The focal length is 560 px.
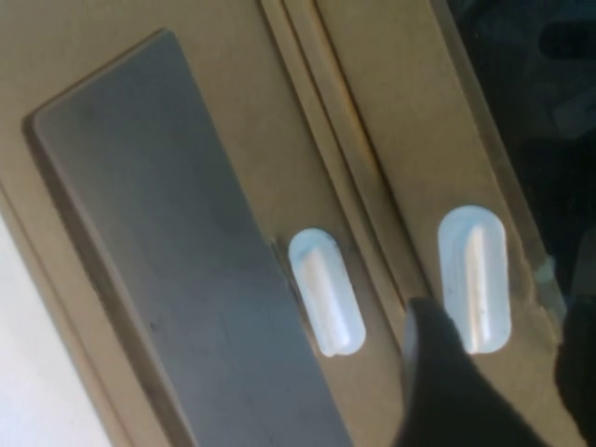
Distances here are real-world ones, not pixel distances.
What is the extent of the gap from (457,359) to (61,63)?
161 mm

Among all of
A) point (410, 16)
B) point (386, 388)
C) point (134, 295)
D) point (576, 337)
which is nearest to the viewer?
point (576, 337)

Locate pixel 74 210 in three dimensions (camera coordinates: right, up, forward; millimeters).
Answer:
(-78, 7, 204)

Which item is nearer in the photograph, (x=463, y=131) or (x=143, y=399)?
(x=463, y=131)

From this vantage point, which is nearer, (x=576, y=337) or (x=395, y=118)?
(x=576, y=337)

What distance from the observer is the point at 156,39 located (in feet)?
0.555

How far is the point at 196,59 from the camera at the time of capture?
6.54 inches

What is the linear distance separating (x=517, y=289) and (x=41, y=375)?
17.8 centimetres

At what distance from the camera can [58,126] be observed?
7.68 inches

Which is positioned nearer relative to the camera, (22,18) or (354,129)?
(354,129)

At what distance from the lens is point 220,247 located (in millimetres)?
182

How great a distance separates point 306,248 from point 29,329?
0.128m

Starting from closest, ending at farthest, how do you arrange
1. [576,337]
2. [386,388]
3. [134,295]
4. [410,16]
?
[576,337] < [410,16] < [386,388] < [134,295]

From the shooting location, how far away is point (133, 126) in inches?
7.18

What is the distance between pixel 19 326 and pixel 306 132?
0.466ft

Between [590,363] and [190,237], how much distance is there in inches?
4.79

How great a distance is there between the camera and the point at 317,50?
0.492 feet

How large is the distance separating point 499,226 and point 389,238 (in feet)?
0.095

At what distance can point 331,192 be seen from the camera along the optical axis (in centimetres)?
16.0

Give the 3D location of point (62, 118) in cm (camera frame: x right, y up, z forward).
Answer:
(-7.8, 3.8, 19.3)

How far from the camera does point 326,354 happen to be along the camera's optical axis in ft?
0.538

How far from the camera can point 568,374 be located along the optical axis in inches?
4.49

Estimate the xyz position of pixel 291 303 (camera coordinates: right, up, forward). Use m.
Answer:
(0.000, -0.023, 0.176)
